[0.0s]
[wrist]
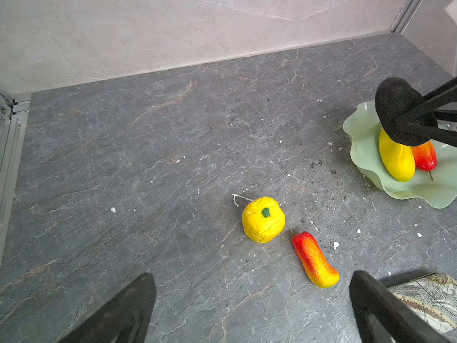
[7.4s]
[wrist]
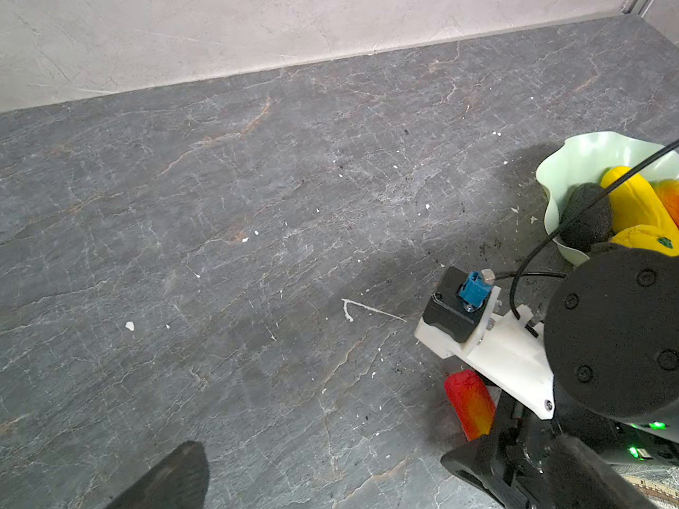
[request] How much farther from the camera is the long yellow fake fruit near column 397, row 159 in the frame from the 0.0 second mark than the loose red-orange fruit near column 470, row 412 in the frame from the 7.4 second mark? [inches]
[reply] 3.8
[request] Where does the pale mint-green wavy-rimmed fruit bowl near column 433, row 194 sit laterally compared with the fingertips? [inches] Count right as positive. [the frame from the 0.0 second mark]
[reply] 13.1
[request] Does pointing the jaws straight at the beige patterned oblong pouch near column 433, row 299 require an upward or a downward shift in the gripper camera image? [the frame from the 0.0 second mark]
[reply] down
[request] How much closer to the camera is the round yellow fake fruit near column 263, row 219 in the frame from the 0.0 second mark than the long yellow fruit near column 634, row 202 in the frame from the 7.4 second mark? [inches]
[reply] 4.1
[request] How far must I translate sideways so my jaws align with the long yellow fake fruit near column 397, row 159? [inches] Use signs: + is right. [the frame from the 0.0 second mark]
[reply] 11.3
